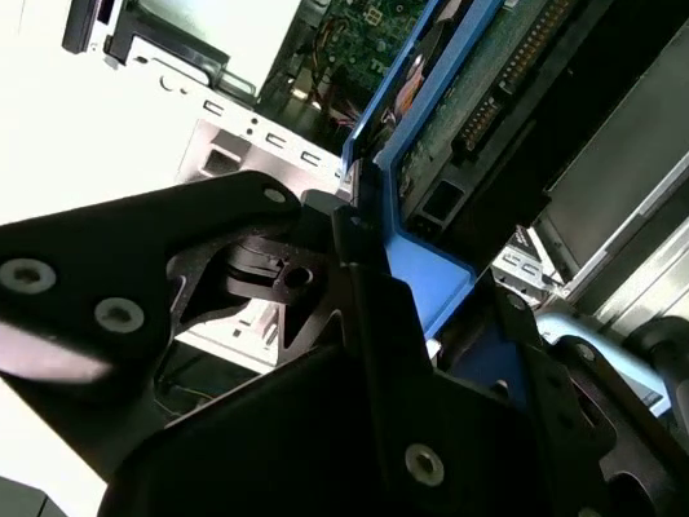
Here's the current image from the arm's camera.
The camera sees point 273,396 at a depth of three inches.
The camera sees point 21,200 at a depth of twenty-one inches.
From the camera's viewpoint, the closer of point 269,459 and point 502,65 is point 269,459.
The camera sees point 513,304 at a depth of five inches.
